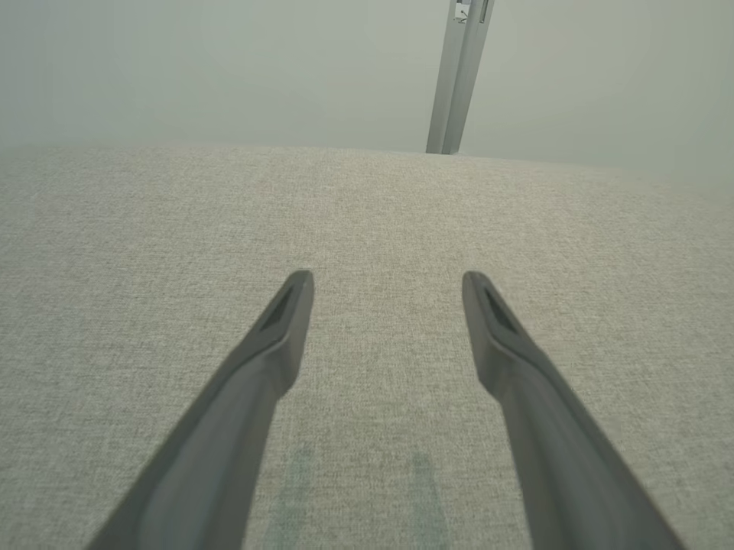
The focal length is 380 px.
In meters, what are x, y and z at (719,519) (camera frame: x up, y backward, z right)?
(-0.100, -0.140, 0.143)

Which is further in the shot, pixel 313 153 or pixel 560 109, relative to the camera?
pixel 560 109

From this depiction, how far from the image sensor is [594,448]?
0.061 meters

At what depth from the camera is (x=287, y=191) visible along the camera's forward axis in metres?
0.288

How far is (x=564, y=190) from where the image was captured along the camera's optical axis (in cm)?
33.0

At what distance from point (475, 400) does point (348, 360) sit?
0.202ft

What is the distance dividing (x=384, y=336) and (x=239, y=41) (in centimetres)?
55.8

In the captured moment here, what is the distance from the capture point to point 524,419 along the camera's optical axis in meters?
0.072

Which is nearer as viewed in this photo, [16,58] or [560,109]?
[16,58]

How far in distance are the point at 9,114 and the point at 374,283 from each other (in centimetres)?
74.1

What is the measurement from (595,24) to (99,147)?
28.13 inches

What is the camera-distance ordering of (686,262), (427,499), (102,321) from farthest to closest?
(686,262), (102,321), (427,499)

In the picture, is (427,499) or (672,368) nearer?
(427,499)

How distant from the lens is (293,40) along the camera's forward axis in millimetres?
551

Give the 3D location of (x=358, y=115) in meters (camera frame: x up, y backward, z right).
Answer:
(0.281, -0.645, -0.013)

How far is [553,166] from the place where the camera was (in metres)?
0.378

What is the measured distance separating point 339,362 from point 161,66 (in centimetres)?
60.7

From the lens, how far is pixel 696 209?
1.085 ft

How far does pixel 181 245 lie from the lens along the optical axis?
23.0 cm

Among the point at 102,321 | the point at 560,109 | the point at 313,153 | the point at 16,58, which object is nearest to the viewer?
the point at 102,321

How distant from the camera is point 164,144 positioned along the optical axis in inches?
13.31

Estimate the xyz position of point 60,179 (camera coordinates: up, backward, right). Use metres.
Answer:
(0.073, -0.279, -0.235)

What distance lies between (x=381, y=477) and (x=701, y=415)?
0.522 ft
